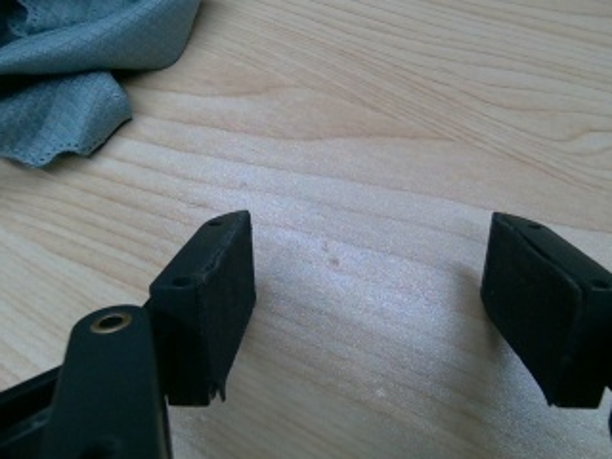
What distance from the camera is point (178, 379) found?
0.07 metres

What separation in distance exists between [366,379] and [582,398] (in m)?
0.04

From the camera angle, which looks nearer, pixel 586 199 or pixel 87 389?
pixel 87 389

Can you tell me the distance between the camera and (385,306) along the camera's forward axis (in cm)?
10.5

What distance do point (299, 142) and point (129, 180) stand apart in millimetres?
53

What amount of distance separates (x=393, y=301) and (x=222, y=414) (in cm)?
4.9

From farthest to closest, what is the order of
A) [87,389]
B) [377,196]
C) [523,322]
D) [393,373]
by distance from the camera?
1. [377,196]
2. [393,373]
3. [523,322]
4. [87,389]

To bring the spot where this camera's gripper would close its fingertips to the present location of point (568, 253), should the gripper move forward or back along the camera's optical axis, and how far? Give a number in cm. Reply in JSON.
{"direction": "back", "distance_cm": 4.0}

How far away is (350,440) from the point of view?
0.298ft

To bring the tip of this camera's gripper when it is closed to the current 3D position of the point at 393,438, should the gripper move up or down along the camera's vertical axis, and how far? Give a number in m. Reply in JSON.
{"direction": "down", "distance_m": 0.038}

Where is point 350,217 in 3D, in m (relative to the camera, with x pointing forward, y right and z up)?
(0.118, 0.013, 0.004)

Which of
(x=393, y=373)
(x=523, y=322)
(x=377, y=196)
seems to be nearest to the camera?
(x=523, y=322)

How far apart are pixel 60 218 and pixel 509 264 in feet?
0.39

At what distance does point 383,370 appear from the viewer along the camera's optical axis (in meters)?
0.10

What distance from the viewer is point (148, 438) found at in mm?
47

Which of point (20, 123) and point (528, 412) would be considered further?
point (20, 123)

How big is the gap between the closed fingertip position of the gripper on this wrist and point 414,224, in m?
0.02

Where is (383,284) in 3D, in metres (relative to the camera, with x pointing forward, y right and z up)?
(0.108, 0.020, -0.014)

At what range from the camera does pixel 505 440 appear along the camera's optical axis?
8.9 centimetres

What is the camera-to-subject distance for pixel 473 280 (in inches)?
4.20

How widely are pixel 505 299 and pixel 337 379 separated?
0.139ft

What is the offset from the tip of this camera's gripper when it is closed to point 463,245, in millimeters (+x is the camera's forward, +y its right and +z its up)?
(0, 27, 4)

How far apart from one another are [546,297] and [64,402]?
0.07 metres

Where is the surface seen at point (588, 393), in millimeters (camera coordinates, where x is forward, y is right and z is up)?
(66, 47, -28)

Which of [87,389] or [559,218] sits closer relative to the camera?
[87,389]

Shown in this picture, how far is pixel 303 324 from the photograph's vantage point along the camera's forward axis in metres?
0.10

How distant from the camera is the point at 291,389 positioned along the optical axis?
0.10 metres
